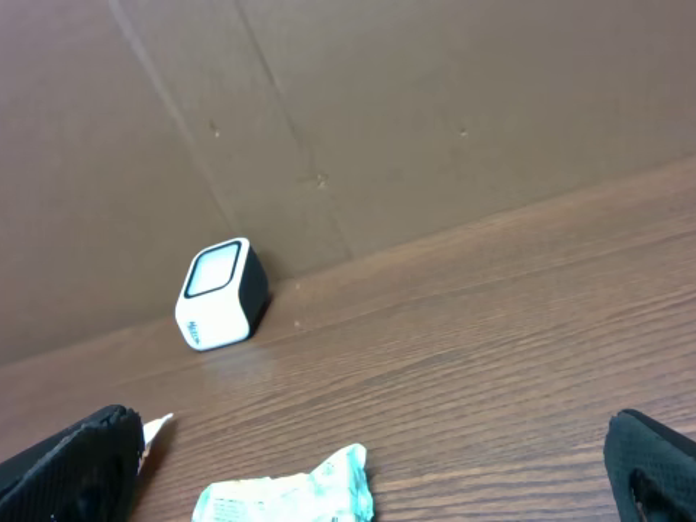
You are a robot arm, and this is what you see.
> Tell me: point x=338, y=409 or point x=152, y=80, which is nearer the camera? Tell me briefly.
Depth-wise, of point x=338, y=409 and point x=152, y=80, the nearer is point x=338, y=409.
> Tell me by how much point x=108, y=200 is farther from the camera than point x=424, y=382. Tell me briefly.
The extra depth of point x=108, y=200 over point x=424, y=382 is 31.6 centimetres.
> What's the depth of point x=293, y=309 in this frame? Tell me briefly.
The distance between the lens and point x=293, y=309 is 59.5 centimetres.
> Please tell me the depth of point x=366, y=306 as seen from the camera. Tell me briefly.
Point x=366, y=306 lies at roughly 52.7 centimetres from the camera.
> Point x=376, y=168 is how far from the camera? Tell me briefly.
In camera coordinates, point x=376, y=168 has a depth of 60.1 centimetres.
